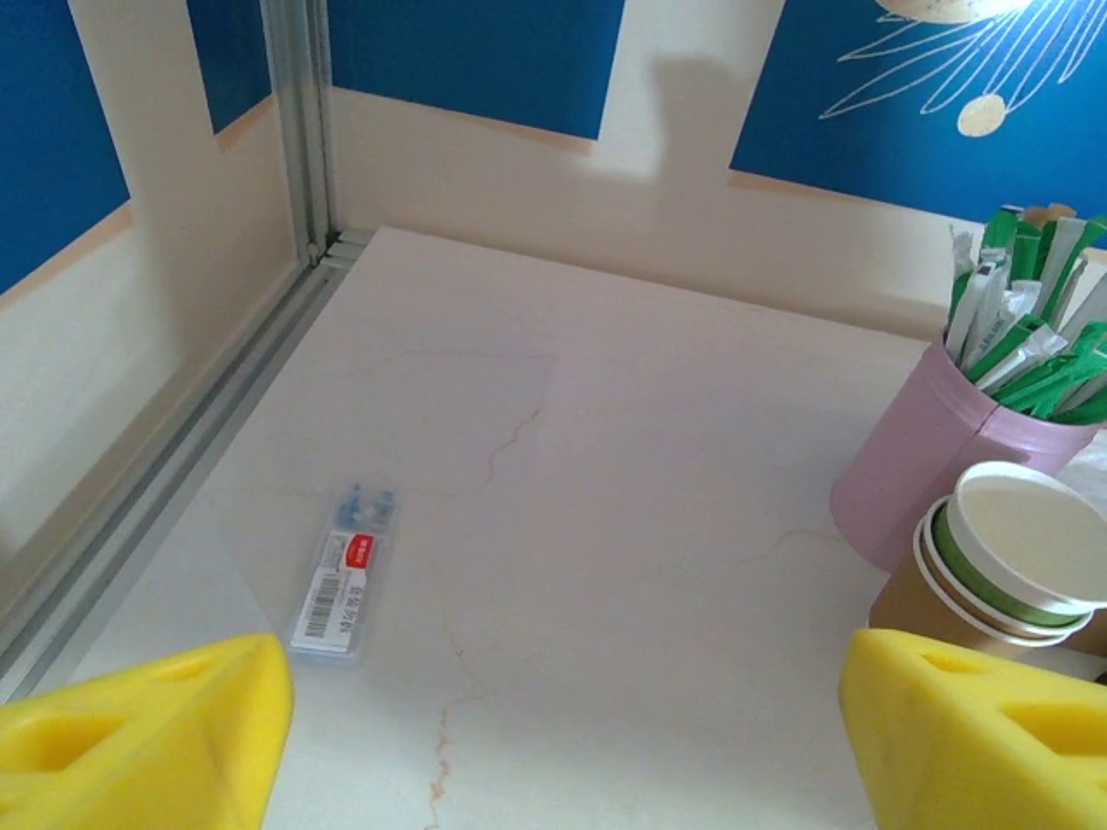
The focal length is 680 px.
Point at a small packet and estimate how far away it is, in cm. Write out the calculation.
Position in the image: (358, 528)
Edge pixels: (317, 562), (368, 578)
Size in the image = √((368 − 317)² + (578 − 562)²) = 53 px
Real size ≈ 3.2 cm
Depth = focal length × real size ÷ size in the image = 680 × 3.2 ÷ 53 = 41.1 cm
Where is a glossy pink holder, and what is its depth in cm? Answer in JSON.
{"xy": [940, 427], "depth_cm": 40.7}
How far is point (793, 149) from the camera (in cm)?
60.5
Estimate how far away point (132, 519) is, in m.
0.430
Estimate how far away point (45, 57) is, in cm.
35.6
